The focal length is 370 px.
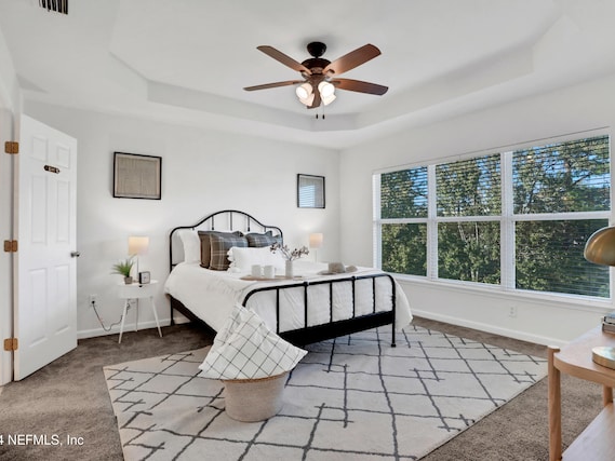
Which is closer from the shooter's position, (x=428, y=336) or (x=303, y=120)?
(x=428, y=336)

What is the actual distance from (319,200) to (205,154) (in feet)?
6.24

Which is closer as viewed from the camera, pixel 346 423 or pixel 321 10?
pixel 346 423

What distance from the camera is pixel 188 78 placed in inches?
147

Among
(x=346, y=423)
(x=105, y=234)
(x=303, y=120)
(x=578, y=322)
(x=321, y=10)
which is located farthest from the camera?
(x=303, y=120)

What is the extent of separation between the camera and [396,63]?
341 centimetres

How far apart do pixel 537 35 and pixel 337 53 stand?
1592 millimetres

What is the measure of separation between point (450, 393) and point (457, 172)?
9.07 feet

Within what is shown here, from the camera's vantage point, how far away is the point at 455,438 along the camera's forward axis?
2.00 metres

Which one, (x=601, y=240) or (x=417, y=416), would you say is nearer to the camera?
(x=601, y=240)

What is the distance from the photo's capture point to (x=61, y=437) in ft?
6.68

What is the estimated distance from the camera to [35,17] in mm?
2333

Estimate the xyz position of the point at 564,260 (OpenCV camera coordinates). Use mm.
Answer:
(2476, 291, 3517)

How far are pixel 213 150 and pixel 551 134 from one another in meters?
3.82

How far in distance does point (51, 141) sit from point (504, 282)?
15.1ft

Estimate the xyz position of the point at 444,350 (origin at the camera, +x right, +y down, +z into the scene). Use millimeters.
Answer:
(1280, 1117, 3414)

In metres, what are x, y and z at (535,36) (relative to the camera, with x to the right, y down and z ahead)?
(1.82, -1.55, 2.91)

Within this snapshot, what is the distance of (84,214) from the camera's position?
3.95m

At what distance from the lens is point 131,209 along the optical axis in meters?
4.24

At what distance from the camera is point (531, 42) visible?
3.02 meters

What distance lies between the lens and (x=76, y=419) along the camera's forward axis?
7.30ft

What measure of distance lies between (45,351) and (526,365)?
403 cm

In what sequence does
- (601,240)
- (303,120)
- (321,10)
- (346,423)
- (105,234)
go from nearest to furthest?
(601,240), (346,423), (321,10), (105,234), (303,120)
